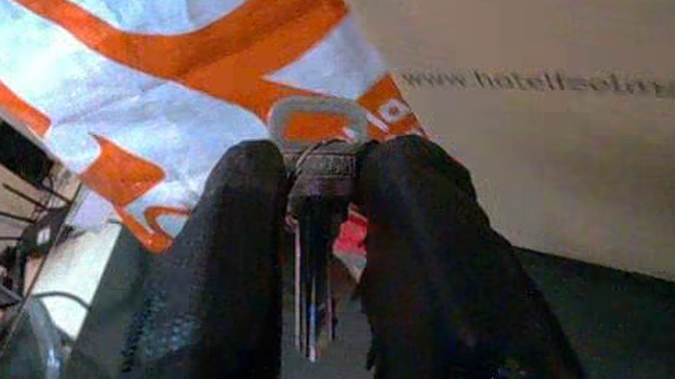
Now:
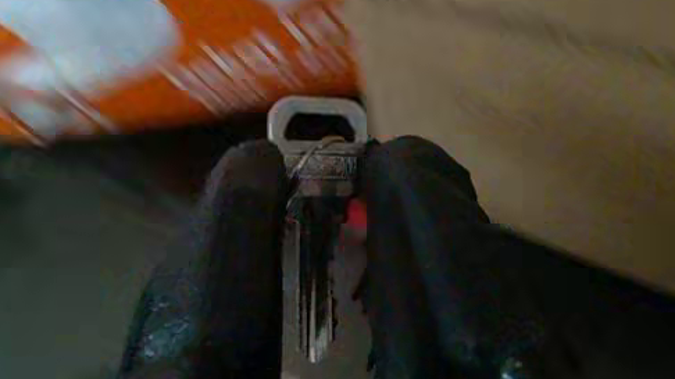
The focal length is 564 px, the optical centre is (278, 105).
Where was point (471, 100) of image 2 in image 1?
[537, 156]
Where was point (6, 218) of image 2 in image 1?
hidden
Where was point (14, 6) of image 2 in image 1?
[148, 143]
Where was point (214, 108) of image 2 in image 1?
hidden
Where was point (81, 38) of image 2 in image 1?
[203, 160]
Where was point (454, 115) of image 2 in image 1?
[532, 173]
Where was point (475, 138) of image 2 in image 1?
[561, 191]
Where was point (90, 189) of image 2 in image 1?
hidden
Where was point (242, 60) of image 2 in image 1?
hidden
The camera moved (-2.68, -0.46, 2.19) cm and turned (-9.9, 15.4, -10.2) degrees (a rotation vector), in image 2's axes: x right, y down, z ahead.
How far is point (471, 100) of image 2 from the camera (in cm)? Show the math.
In image 1: (537, 156)
Lens distortion: small
Corrected for the turn = (537, 156) rotated by (9.9, -15.4, 10.2) degrees = (366, 87)
Disparity in x = 366 − 471 = -105 px
Pixels from centre = 366 − 278 = 88 px
Depth = (focal length × move right − pixels from centre × move ahead) ÷ disparity = (564 × (-2.68) − 88 × 2.19) ÷ (-105) = (-1511.52 − 192.72) ÷ (-105) = -1704.24 ÷ (-105) = 16.2 cm
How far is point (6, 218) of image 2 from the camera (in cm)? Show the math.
In image 1: hidden, so can't triangulate
Estimated depth ≈ 31.1 cm
